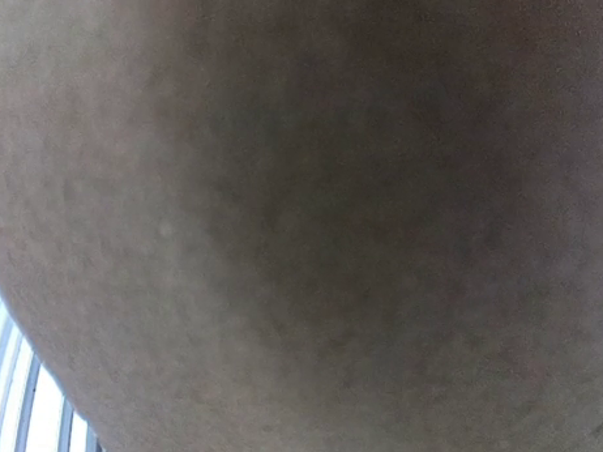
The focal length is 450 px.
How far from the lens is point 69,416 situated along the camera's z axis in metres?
0.204

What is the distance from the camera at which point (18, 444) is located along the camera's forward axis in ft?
0.620

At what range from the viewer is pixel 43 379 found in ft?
0.725

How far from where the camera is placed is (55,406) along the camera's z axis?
20.7cm

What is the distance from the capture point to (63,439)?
7.59 inches
